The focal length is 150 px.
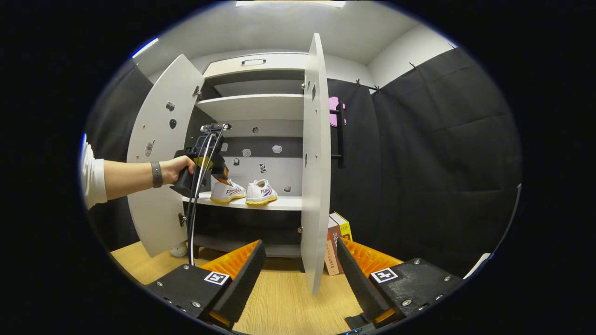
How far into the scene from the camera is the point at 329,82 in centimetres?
97.6

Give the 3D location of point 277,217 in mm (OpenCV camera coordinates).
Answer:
(-108, 267, 717)

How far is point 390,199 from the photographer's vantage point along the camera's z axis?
0.81m

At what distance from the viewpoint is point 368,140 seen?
0.92m

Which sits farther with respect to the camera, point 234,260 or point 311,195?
point 311,195

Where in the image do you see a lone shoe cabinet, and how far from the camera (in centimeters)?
(261, 107), 60.5 centimeters

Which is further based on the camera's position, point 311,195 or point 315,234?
point 311,195

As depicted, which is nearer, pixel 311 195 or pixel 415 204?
pixel 311 195

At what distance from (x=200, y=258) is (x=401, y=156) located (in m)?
1.24

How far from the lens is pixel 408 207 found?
26.41 inches

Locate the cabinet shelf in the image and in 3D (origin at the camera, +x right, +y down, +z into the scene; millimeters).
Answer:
[288, 203], at (-34, 131, 517)

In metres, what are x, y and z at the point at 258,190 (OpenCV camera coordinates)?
(-0.122, 0.065, 0.437)

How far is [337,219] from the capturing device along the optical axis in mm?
560

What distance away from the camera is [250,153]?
2.522 feet

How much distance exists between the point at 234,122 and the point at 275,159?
352mm

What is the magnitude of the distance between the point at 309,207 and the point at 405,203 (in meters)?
0.73

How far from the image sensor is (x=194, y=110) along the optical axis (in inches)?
18.92

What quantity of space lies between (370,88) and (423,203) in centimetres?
109.0

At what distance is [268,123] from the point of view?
30.81 inches
